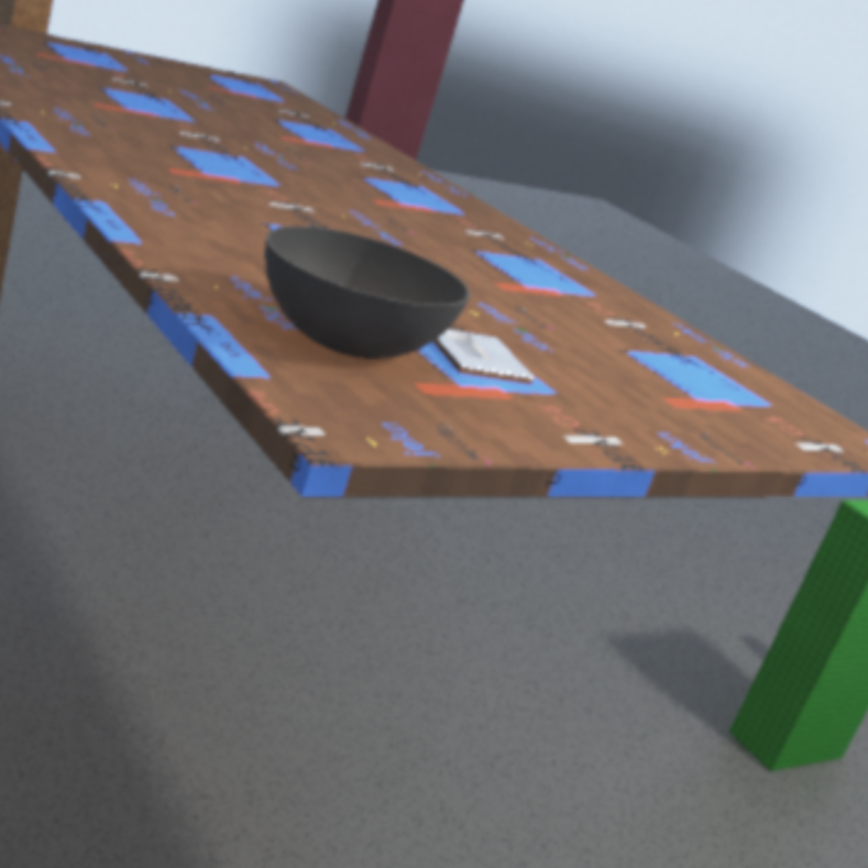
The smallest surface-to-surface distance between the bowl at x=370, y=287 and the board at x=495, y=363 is 3cm.
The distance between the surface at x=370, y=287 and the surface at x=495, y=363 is 15cm.
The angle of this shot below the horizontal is 21°.
